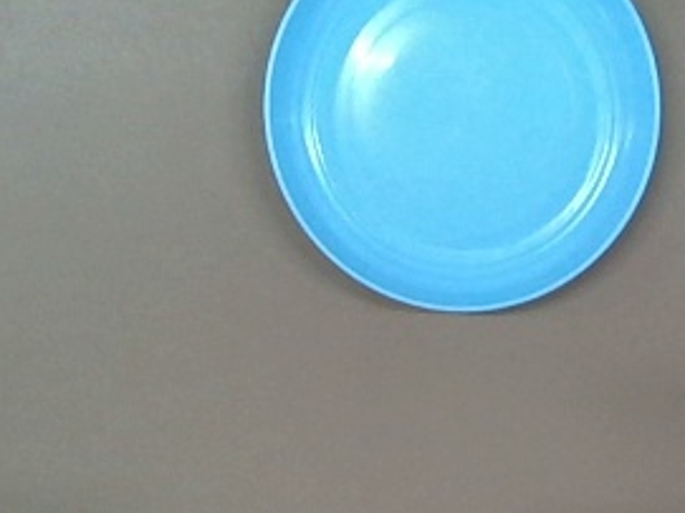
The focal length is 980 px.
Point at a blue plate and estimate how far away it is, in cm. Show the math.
Position in the image: (463, 97)
Opposite edges: (266, 107), (658, 107)
Size in the image = 658 - 266 = 392 px
Real size: about 19.8 cm
Distance from the camera = focal length * real size / size in the image = 980 * 19.8 / 392 = 49.5 cm
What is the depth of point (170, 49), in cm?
50.1
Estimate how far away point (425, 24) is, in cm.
49.1
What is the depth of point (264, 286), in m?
0.528
